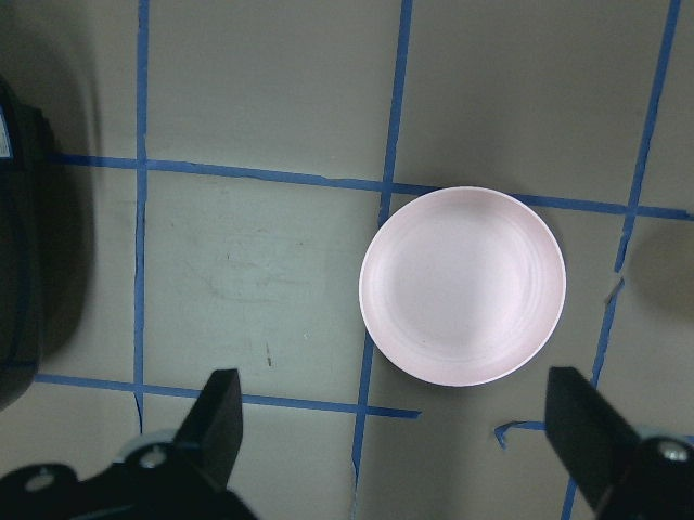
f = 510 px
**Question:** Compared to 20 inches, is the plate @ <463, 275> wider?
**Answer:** No.

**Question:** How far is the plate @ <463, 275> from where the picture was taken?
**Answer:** 50.4 centimetres.

